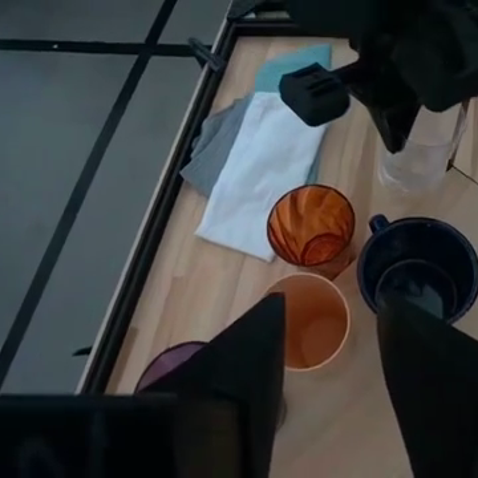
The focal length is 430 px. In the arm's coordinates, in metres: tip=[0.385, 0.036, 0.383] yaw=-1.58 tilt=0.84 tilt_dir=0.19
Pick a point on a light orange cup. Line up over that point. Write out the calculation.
Light orange cup: at (316, 304)
Going straight down, the gripper lands at: (392, 424)
Gap right in the picture ~ -0.054 m
Gap up in the picture ~ 0.093 m
Picture right, in the arm's axes = (cos(yaw), sin(yaw)) = (cos(-1.58), sin(-1.58)) = (-0.009, -1.000)
Picture up, in the arm's axes = (-sin(yaw), cos(yaw)) = (1.000, -0.009)
Move = gap right * picture right + gap up * picture up = -0.054 * (-0.009, -1.000) + 0.093 * (1.000, -0.009) = (0.093, 0.053) m
Target = tip + move = (0.385, 0.036) + (0.093, 0.053) = (0.478, 0.089) m
Length of the move = sqrt(0.093**2 + 0.053**2) = 0.107 m
Lined up to begin with (within 0.02 m)? 0.107 >= 0.02, so no
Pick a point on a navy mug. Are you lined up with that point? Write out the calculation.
Navy mug: at (420, 264)
Going straight down, the gripper lands at: (392, 424)
Gap right in the picture ~ 0.043 m
Gap up in the picture ~ 0.139 m
Picture right, in the arm's axes = (cos(yaw), sin(yaw)) = (cos(-1.58), sin(-1.58)) = (-0.009, -1.000)
Picture up, in the arm's axes = (-sin(yaw), cos(yaw)) = (1.000, -0.009)
Move = gap right * picture right + gap up * picture up = 0.043 * (-0.009, -1.000) + 0.139 * (1.000, -0.009) = (0.139, -0.044) m
Target = tip + move = (0.385, 0.036) + (0.139, -0.044) = (0.524, -0.008) m
Length of the move = sqrt(0.139**2 + (-0.044)**2) = 0.146 m
Lined up (within 0.02 m)? 0.146 >= 0.02, so no
